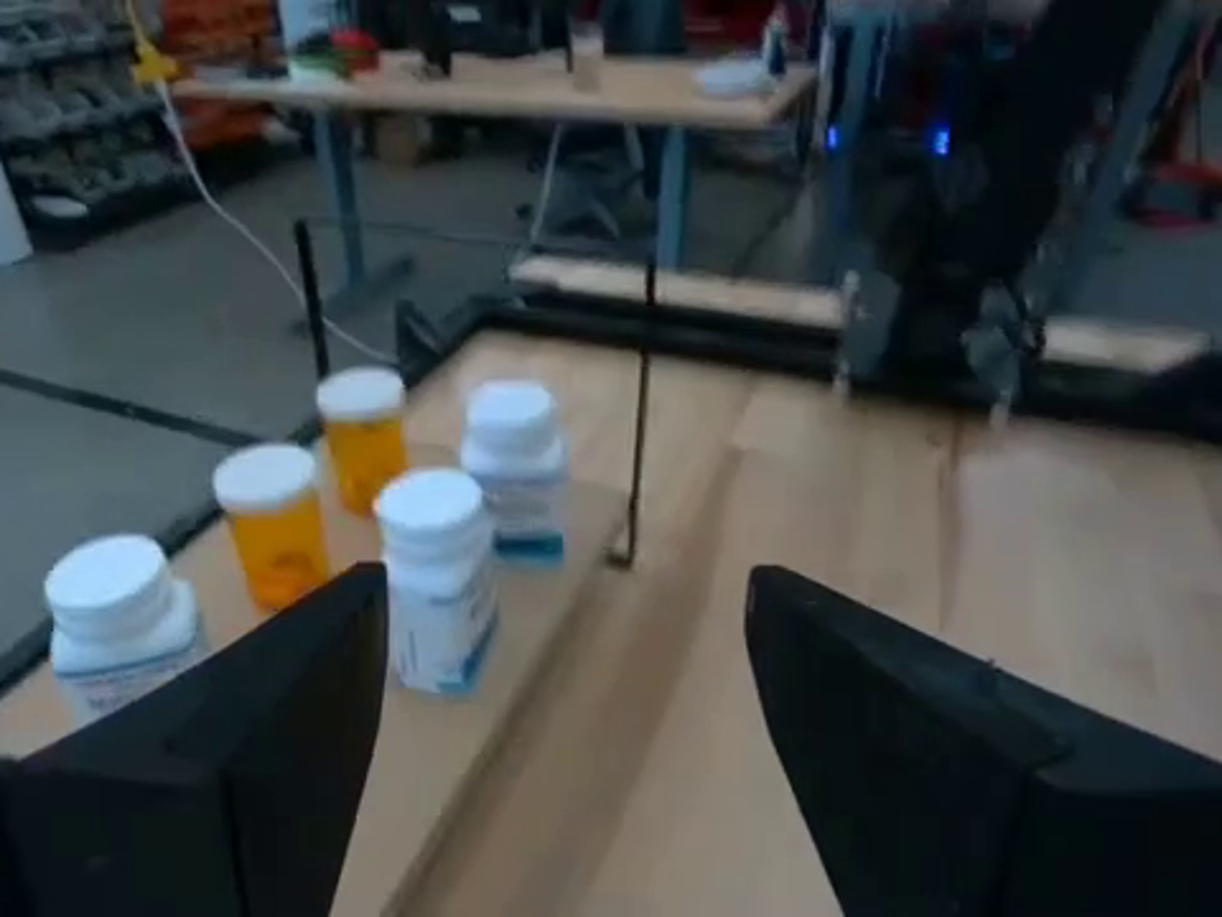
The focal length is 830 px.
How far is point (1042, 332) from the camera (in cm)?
60.4
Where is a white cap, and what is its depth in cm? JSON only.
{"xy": [266, 472], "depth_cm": 36.2}
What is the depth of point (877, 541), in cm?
48.1
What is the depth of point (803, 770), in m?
0.092
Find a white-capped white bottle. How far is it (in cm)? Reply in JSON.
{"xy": [515, 454], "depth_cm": 36.6}
